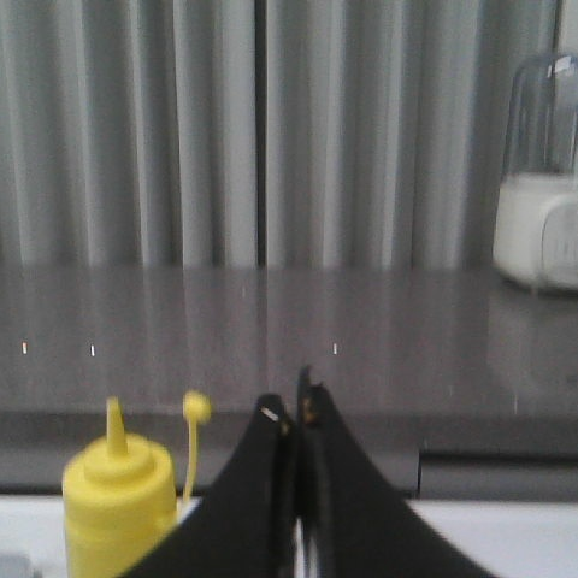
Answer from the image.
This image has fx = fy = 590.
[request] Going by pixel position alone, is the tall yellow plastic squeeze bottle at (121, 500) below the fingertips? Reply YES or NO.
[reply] YES
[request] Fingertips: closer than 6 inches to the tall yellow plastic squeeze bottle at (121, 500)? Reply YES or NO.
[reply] NO
